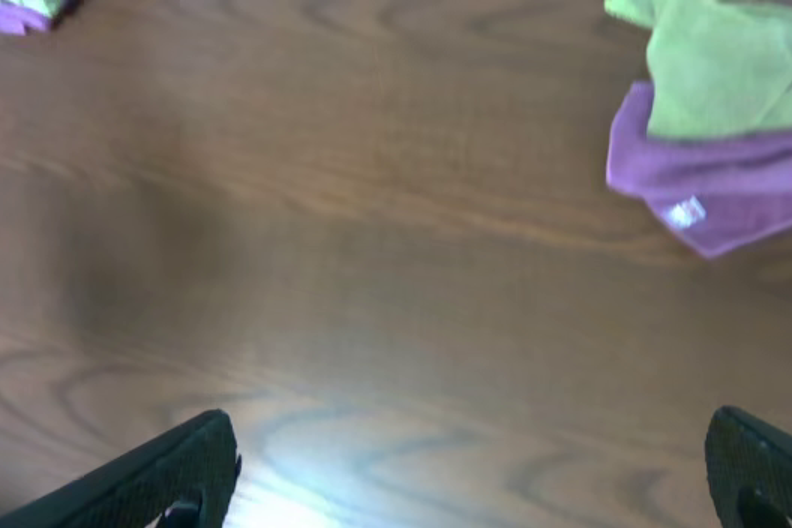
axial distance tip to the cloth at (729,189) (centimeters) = 35.2
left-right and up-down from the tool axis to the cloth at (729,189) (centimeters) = 23.5 to the right and 4.5 down
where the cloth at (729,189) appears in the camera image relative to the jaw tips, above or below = above
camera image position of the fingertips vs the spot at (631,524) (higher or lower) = higher
